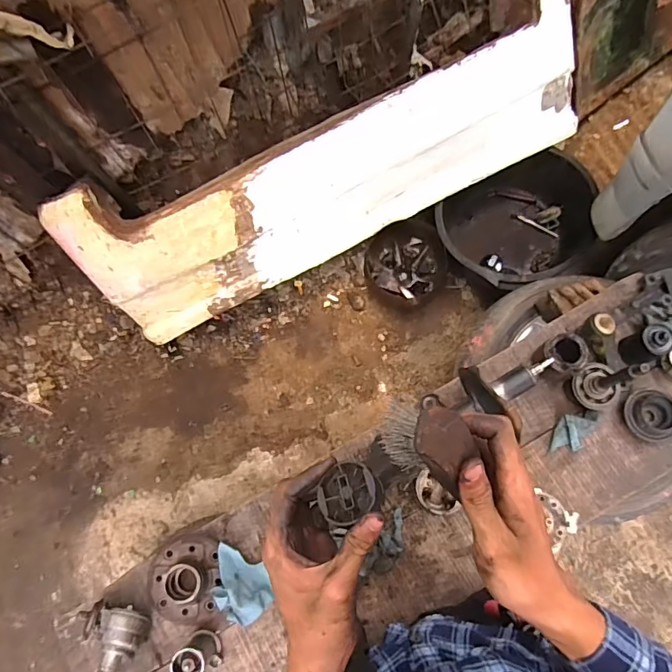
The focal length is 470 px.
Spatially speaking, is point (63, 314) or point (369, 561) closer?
point (369, 561)

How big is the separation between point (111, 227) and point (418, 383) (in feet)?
2.947

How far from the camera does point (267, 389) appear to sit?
1405 mm

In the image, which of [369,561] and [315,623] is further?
[369,561]

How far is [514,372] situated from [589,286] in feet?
1.250

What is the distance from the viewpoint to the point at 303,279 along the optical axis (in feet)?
4.877

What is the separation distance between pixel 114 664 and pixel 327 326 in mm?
995

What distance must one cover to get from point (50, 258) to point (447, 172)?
112.0 centimetres

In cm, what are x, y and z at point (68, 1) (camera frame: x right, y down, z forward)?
(-45.6, -56.2, 90.2)

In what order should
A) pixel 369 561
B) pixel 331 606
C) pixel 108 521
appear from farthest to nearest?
pixel 108 521
pixel 369 561
pixel 331 606

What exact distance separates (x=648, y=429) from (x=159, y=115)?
1250 mm

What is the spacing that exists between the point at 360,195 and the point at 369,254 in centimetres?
22.1

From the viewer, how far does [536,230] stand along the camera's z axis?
1496 mm

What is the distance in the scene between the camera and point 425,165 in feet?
4.325

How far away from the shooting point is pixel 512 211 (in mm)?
1519

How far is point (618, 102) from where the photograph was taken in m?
1.598

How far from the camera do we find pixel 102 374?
140.9 centimetres

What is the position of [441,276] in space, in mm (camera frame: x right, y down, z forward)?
(320, -170, 1448)

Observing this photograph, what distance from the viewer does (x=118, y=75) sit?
1.071 metres

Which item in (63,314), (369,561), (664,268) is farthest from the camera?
(63,314)

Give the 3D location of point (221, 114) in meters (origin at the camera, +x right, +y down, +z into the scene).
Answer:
(-0.289, -0.549, 1.294)

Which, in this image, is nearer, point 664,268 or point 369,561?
point 369,561

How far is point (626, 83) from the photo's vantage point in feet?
5.312
